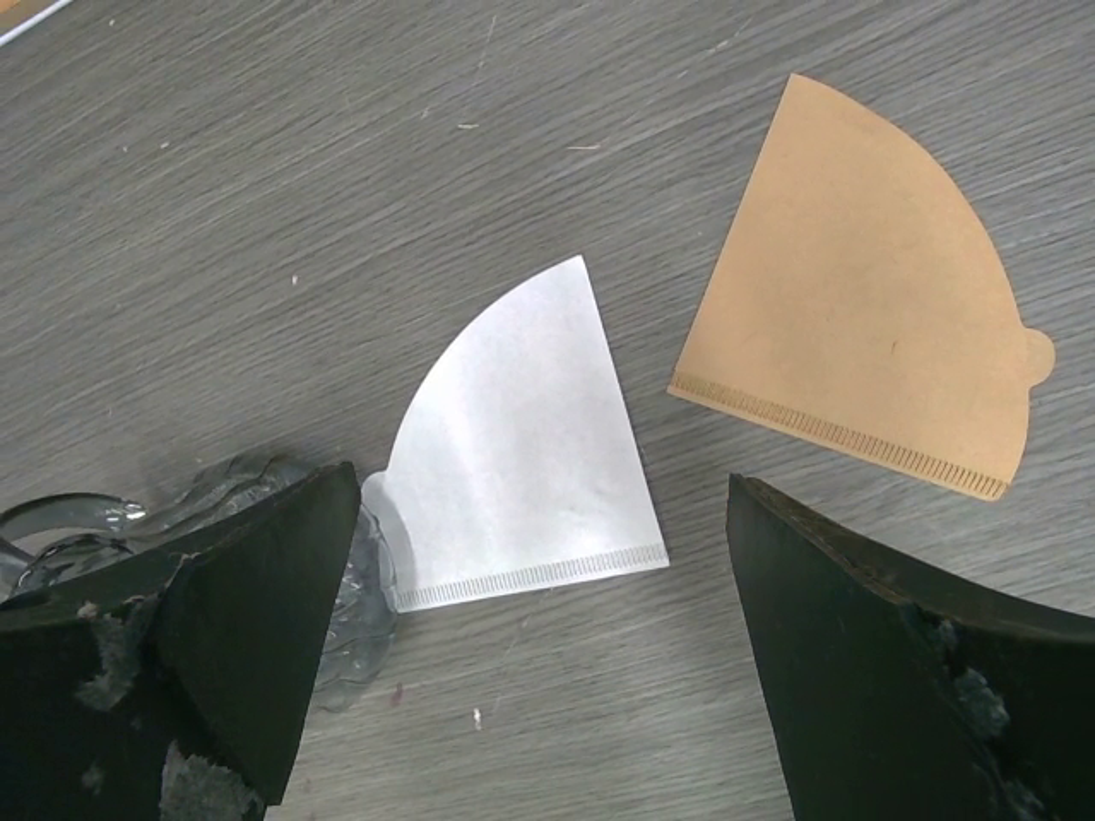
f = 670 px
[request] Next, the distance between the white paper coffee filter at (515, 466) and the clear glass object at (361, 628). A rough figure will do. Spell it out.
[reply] Eighty-two millimetres
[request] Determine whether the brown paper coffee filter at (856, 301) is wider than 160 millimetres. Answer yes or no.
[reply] No
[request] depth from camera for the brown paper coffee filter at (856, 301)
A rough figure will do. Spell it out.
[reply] Two hundred twenty-seven millimetres
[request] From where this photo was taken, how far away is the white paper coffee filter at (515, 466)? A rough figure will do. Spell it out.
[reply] Two hundred fifty-seven millimetres
